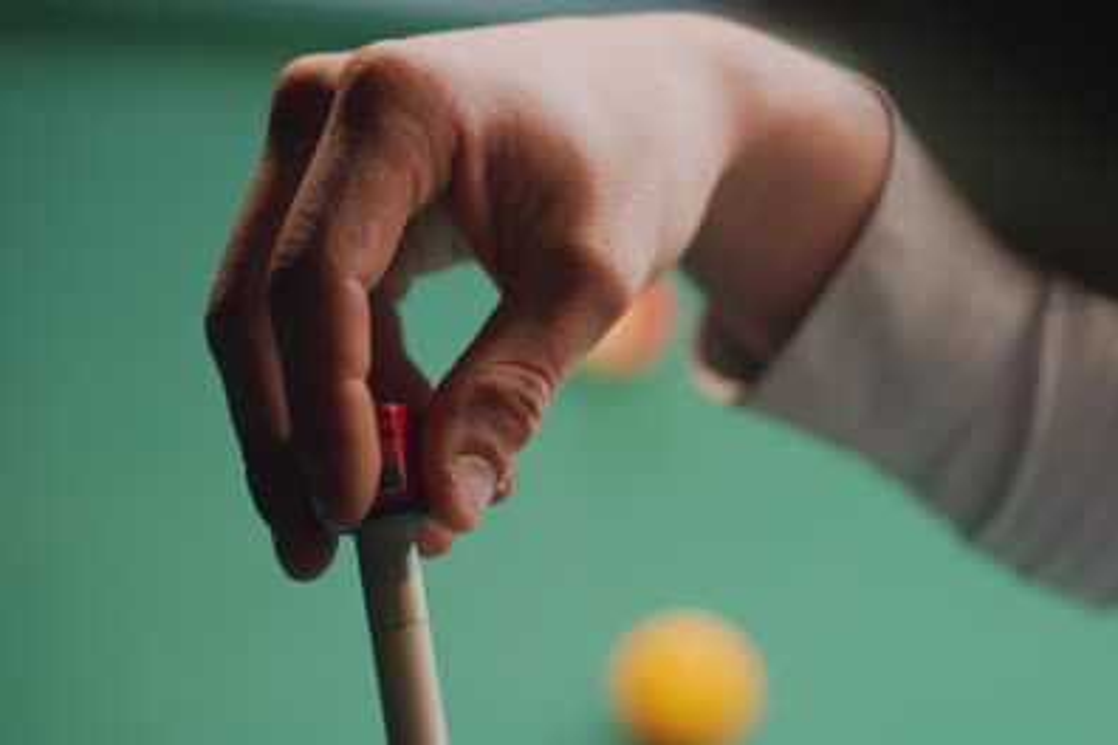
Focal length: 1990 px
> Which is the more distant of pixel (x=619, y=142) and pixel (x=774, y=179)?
Pixel (x=774, y=179).
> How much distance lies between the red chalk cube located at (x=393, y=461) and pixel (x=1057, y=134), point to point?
Approx. 152 mm.
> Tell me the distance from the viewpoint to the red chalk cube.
Approx. 388 mm.
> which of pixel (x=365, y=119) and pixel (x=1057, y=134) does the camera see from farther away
Pixel (x=365, y=119).
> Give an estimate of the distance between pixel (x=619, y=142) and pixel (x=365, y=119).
Approx. 57 mm.
